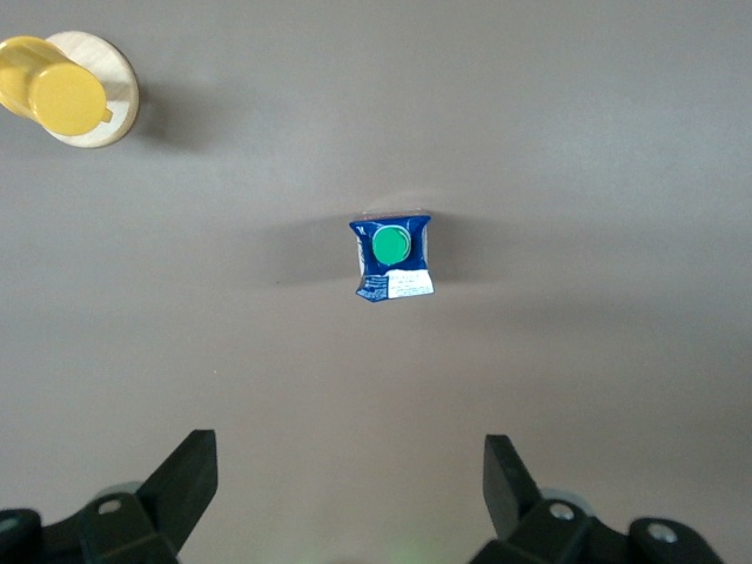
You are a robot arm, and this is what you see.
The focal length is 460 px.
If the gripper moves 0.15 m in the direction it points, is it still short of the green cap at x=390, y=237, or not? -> yep
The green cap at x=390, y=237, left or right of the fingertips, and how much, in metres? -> right: 0.019 m
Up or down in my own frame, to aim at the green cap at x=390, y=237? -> up
